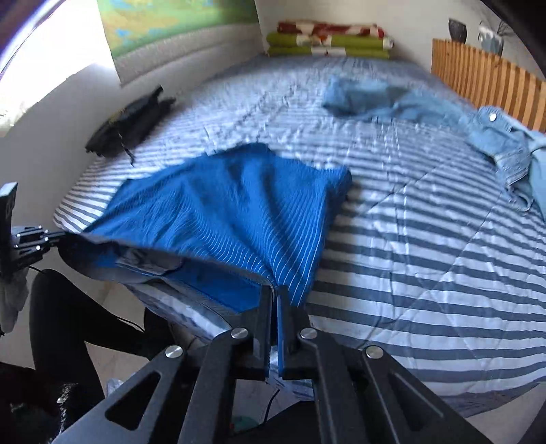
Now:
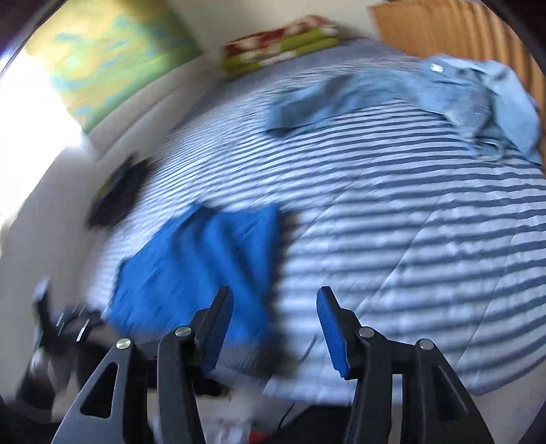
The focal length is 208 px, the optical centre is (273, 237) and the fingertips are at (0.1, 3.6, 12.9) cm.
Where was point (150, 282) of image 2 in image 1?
[154, 209]
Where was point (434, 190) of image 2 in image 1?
[479, 214]
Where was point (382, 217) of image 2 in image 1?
[439, 220]
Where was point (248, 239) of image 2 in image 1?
[303, 197]
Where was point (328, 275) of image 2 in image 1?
[394, 257]
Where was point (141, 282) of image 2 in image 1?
[143, 207]
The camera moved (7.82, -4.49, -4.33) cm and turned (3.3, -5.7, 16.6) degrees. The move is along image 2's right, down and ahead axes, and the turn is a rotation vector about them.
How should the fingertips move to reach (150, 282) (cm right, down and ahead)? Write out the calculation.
Match in image 1: (154, 209)
Lens distortion: too large to triangulate
Estimated depth ≈ 26.0 cm
Right of the camera ≈ -17.8 cm
Down from the camera ≈ 6.6 cm
From the fingertips = (right, down, depth) - fingertips = (-17.8, 6.6, 26.0) - (0.1, 3.6, 12.9) = (-17.9, 3.0, 13.1) cm
Would closing now pinch that exact spot? no
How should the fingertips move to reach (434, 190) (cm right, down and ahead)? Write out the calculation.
Match in image 1: (479, 214)
Lens distortion: too large to triangulate
Estimated depth ≈ 19.7 cm
Right of the camera ≈ 20.1 cm
Down from the camera ≈ -5.9 cm
From the fingertips = (right, down, depth) - fingertips = (20.1, -5.9, 19.7) - (0.1, 3.6, 12.9) = (20.0, -9.5, 6.8) cm
Would closing now pinch that exact spot? no
